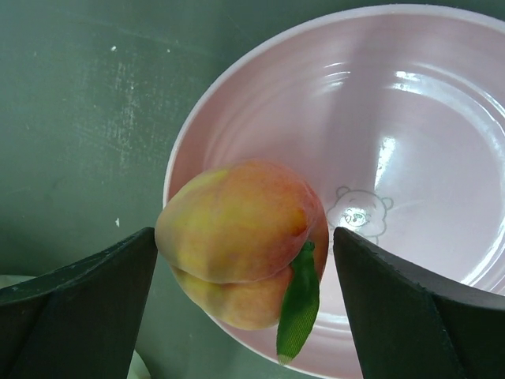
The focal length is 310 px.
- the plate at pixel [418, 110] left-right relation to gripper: Right
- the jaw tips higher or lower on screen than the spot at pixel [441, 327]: Higher
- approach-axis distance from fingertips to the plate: 4cm
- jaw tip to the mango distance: 4cm
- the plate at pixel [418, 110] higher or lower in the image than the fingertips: Higher
